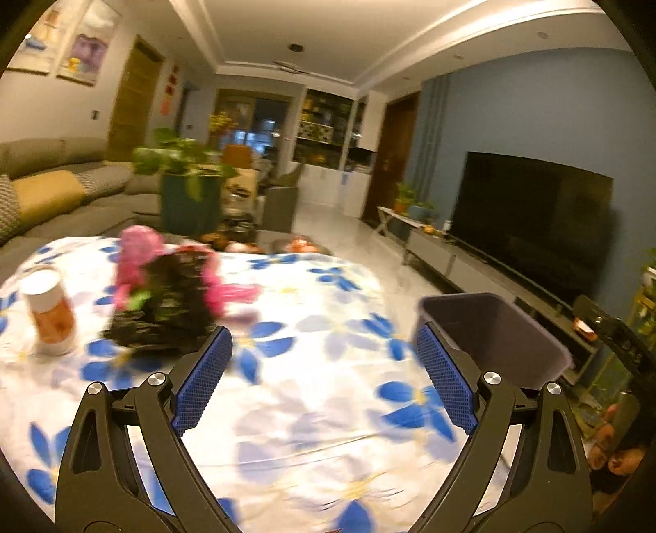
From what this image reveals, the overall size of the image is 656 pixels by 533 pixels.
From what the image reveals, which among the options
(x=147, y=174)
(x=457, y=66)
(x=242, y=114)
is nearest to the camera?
(x=147, y=174)

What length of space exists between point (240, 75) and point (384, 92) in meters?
2.79

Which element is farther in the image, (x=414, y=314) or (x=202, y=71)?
(x=202, y=71)

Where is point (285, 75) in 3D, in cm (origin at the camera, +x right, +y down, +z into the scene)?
(-77.2, -365.2, 384.7)

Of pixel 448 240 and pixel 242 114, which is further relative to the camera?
pixel 242 114

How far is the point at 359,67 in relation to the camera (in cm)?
316.6

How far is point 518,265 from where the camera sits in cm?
138.2

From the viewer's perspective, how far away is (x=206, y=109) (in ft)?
12.91

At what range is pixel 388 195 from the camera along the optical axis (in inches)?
147.24

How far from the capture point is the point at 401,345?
1.020ft

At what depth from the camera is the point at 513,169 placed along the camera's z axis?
1400 millimetres

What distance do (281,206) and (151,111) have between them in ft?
8.56

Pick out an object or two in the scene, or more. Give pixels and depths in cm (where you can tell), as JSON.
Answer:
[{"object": "grey trash bin", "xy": [496, 340], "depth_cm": 39.2}, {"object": "potted plant", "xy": [189, 197]}, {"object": "sofa", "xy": [49, 192]}, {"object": "flowered tablecloth", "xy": [311, 410], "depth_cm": 19.0}]

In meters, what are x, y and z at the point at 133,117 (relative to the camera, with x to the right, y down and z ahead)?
(-2.372, -1.797, 2.004)

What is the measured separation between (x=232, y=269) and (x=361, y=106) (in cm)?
496.3

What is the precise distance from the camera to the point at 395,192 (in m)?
3.57

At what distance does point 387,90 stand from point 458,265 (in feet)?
11.69

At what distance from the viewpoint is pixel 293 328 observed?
11.39 inches
